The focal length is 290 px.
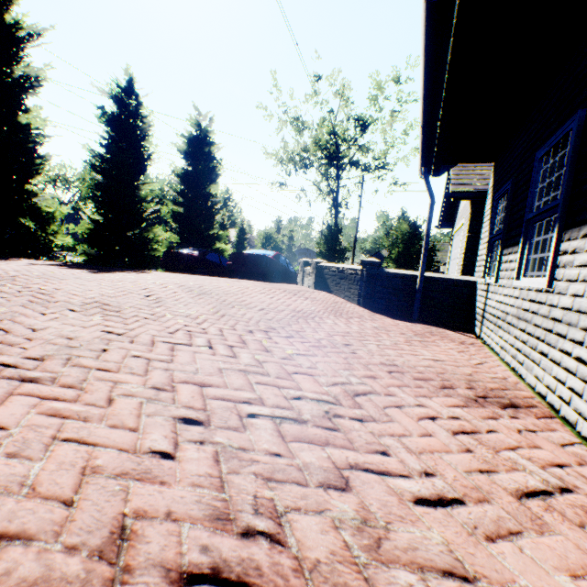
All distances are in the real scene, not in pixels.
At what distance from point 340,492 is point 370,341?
9.51 feet

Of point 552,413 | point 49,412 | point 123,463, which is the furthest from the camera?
point 552,413

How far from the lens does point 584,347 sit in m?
2.10

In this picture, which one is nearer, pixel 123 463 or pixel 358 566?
pixel 358 566

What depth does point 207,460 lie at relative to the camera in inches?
57.4

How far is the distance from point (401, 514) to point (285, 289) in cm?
675

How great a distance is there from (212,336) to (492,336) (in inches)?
161

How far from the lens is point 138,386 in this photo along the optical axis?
2.10 meters

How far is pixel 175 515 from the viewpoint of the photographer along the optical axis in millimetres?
1149

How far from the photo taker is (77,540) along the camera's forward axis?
1012mm

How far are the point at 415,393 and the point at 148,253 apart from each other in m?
17.6

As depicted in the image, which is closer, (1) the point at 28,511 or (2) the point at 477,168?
(1) the point at 28,511

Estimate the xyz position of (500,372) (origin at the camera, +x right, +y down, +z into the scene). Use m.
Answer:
(2.43, 0.93, 3.46)

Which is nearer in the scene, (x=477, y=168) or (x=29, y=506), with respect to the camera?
(x=29, y=506)

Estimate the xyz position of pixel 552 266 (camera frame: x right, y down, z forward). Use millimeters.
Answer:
(2405, -251, 2725)

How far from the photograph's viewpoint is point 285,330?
4.14 meters

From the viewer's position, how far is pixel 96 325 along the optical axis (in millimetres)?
3318

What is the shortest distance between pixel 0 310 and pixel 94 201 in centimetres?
1407

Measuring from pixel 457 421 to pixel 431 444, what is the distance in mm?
479

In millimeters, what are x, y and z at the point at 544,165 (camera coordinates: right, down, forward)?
(2981, -1521, 3488)

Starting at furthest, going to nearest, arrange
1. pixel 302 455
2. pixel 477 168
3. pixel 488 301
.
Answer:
pixel 477 168
pixel 488 301
pixel 302 455

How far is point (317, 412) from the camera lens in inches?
80.4

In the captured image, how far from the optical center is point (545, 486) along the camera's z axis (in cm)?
157
